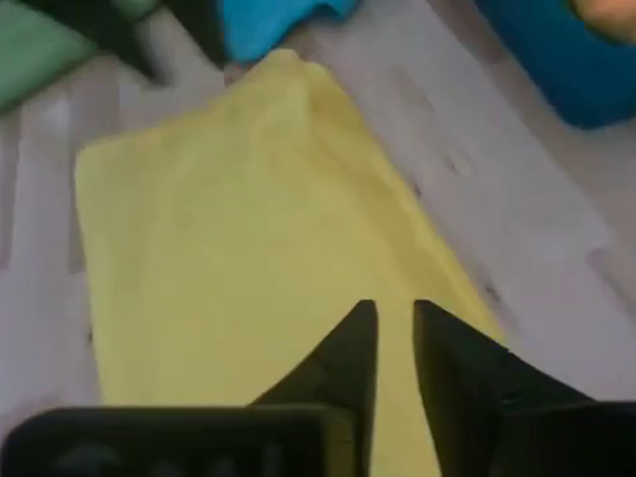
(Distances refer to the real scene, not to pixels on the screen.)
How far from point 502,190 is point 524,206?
1.5 cm

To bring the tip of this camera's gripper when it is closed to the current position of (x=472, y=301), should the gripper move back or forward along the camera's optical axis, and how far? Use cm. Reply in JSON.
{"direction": "forward", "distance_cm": 10.8}

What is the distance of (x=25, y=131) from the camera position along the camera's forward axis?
0.375 metres

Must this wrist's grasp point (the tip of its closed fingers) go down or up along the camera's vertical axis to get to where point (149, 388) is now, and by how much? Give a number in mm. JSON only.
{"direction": "down", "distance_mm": 62}

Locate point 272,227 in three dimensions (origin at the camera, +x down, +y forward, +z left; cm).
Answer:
(-0.7, 26.8, 2.7)

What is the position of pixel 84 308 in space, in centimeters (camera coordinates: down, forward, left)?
(4.3, 27.5, 14.3)

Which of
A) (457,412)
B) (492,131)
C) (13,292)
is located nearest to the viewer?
(457,412)

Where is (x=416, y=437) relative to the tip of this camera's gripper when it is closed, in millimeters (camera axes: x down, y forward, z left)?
(73, 86, -26)

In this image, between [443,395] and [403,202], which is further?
[403,202]

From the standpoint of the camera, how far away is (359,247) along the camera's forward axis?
247mm

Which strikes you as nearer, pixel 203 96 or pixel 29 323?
pixel 29 323

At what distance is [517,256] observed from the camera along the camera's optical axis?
0.221m

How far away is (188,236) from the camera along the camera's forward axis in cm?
28.1

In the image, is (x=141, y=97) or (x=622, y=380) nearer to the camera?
(x=622, y=380)

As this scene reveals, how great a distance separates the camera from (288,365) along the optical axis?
0.738ft

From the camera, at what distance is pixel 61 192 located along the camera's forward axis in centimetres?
33.0

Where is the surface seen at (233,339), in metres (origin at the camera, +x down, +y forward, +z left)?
(0.055, 0.239, 0.045)

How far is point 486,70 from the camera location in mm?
287

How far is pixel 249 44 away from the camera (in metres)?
0.350

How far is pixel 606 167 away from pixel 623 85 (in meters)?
0.045

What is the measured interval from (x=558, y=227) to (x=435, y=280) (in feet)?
0.241

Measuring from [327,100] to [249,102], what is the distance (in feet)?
0.201

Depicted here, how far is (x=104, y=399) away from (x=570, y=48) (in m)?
0.328

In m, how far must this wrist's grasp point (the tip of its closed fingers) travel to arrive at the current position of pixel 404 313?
0.119

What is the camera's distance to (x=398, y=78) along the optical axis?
11.92 inches

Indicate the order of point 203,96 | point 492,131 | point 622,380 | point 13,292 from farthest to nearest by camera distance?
point 203,96 → point 13,292 → point 492,131 → point 622,380

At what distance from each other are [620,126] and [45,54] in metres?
0.458
